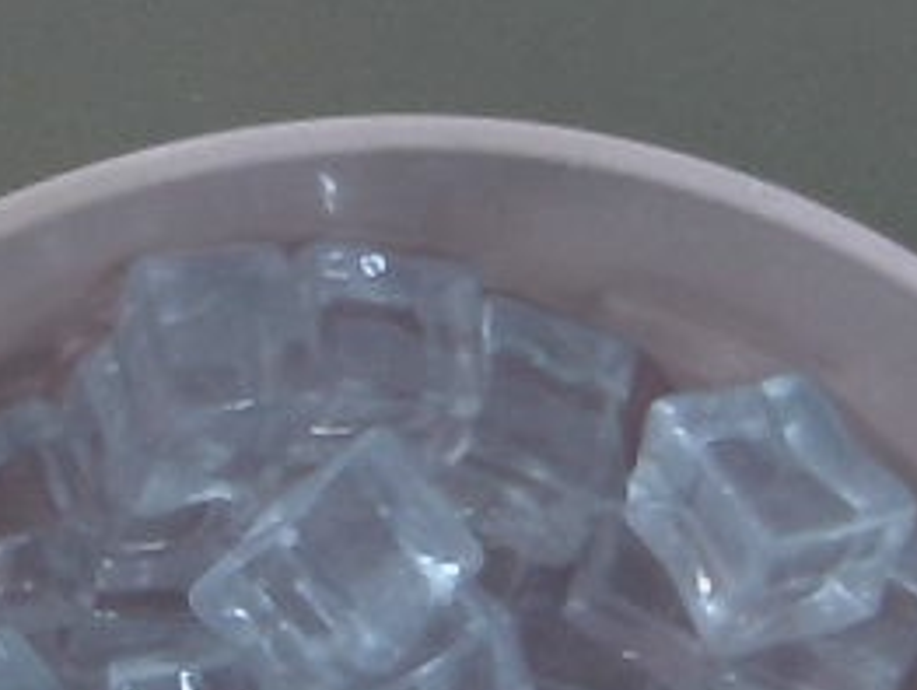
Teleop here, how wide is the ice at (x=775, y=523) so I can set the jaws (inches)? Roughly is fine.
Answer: roughly 1 inch
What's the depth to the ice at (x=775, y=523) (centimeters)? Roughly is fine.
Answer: Approximately 18 centimeters.
